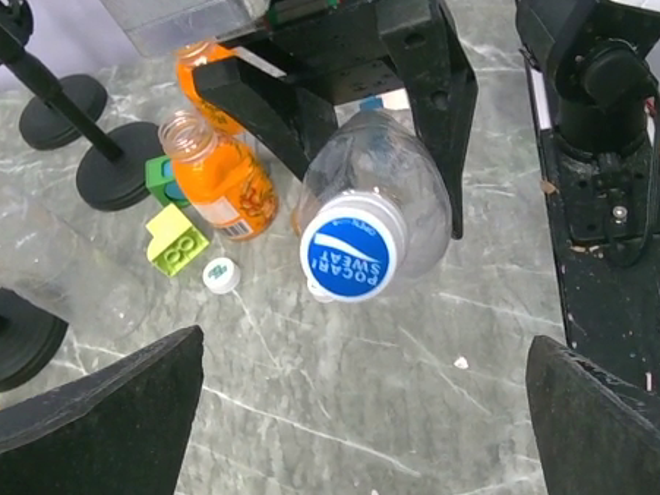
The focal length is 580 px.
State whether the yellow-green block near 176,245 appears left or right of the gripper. left
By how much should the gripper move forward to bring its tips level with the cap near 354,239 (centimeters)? roughly 3.2 centimeters
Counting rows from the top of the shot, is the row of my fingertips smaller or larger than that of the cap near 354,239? larger
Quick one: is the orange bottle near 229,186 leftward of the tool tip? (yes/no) yes
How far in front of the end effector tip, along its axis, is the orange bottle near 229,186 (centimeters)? roughly 26.6 centimeters
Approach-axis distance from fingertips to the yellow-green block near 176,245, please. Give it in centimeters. roughly 25.8 centimeters
